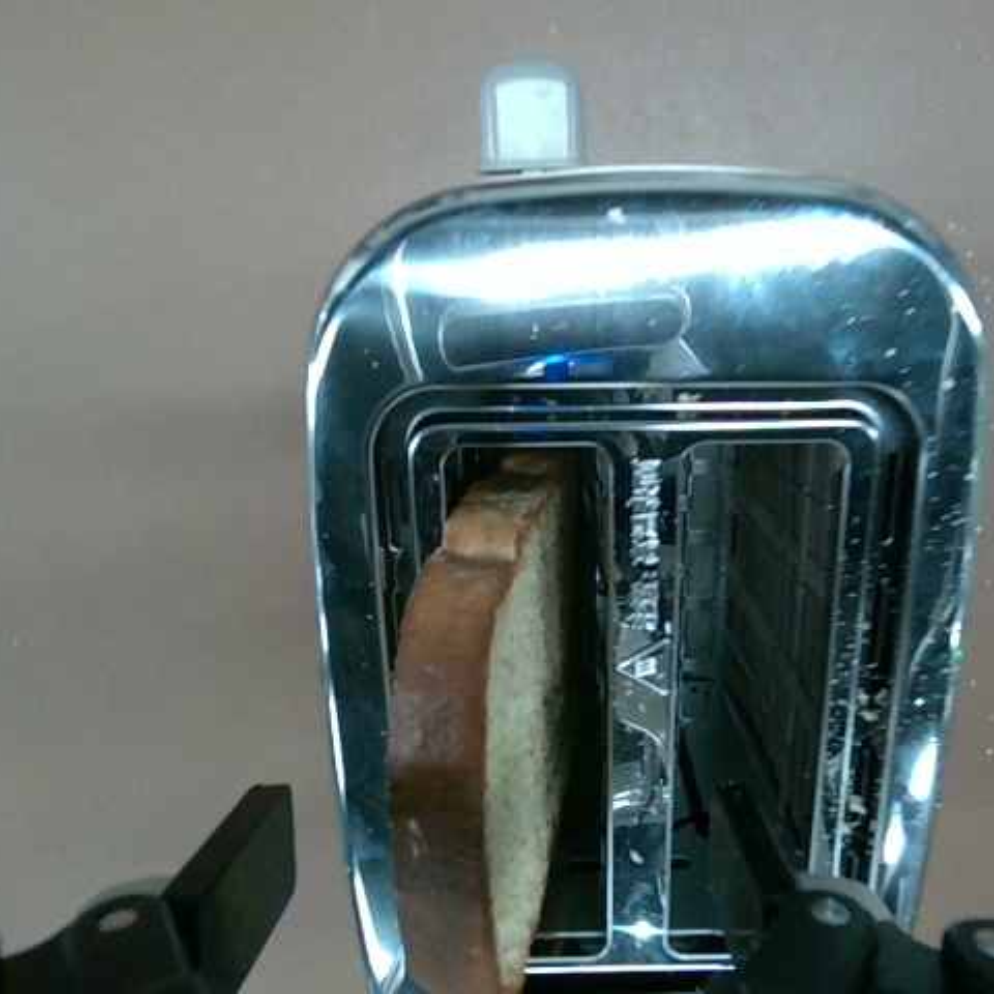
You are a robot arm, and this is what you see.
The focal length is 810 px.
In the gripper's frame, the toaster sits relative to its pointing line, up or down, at 94 millimeters up.
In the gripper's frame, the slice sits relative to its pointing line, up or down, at 20 millimeters up.
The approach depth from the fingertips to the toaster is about 6 millimeters.
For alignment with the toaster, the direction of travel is right.
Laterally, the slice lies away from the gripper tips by 3 millimeters to the left.
